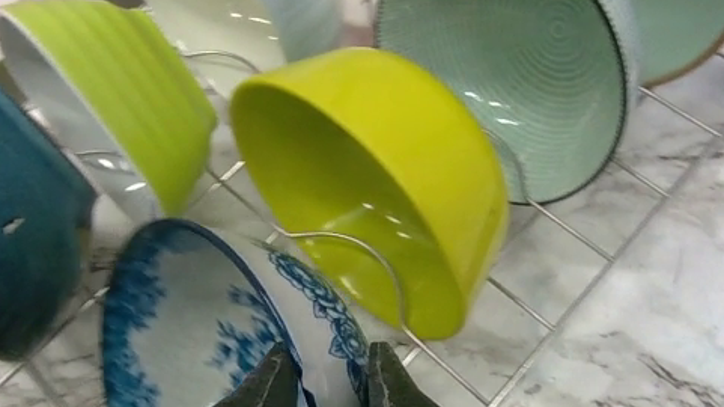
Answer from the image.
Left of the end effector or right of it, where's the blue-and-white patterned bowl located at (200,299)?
Left
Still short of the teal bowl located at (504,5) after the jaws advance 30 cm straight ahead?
No
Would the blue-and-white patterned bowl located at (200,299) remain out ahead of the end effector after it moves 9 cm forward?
No
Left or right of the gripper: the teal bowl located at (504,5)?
Right
